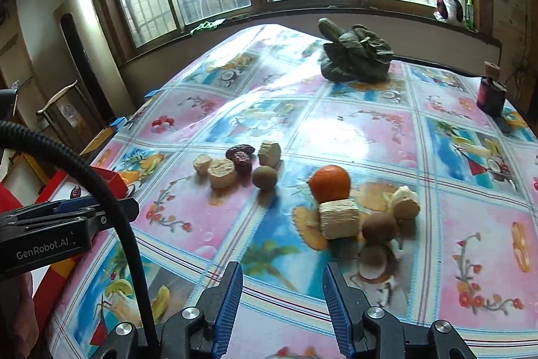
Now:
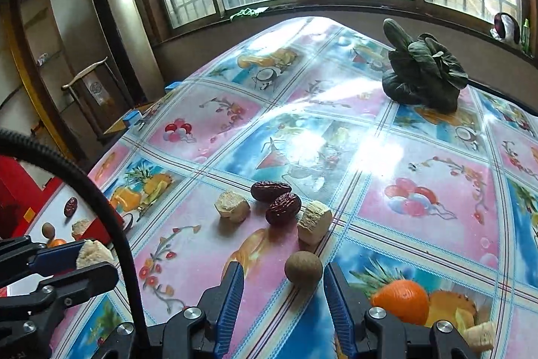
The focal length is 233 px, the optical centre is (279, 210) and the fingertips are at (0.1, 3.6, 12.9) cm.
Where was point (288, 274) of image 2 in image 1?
[254, 181]
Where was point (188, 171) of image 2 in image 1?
[176, 148]
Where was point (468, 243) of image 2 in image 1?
[387, 154]
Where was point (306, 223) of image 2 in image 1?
[262, 151]
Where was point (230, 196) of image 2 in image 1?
[207, 156]
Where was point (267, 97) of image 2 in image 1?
[230, 92]
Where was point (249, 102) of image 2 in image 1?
[217, 97]
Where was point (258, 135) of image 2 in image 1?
[226, 118]
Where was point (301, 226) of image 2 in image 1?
[259, 153]
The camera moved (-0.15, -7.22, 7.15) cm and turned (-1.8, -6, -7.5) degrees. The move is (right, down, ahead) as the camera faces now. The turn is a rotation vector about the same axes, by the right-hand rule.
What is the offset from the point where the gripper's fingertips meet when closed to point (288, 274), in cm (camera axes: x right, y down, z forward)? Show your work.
Match in image 1: (254, 181)
Lens distortion: small
Without the rotation = (254, 181) rotated by (1.8, 6, 7.5) degrees = (283, 172)
Parallax in y = 172 - 274 = -102 px
Pixels from centre = 172 - 210 = -38 px
Depth = (focal length * move down - pixels from centre * move ahead) / parallax = (233 * (-7.22) - (-38) * 7.15) / (-102) = (-1682.26 - (-271.7)) / (-102) = -1410.56 / (-102) = 13.8 cm
Right of the camera = (x - centre x) * depth / focal length = (288 - 279) * 13.8 / 233 = 0.5 cm
Down from the camera = (y - centre y) * depth / focal length = (274 - 210) * 13.8 / 233 = 3.8 cm
Offset = (right, down, depth) - fingertips = (0.5, 3.8, 13.8) - (0.1, 3.6, 12.9) = (0.4, 0.2, 0.9) cm
Between the fingers? maybe
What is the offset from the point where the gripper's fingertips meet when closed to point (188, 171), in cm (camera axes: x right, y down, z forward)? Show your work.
Match in image 1: (176, 148)
Lens distortion: too large to triangulate
Depth by eye ≈ 24.1 cm
Right of the camera ≈ -10.0 cm
Down from the camera ≈ -4.3 cm
Offset = (right, down, depth) - fingertips = (-10.0, -4.3, 24.1) - (0.1, 3.6, 12.9) = (-10.1, -7.9, 11.2) cm
Between the fingers? no
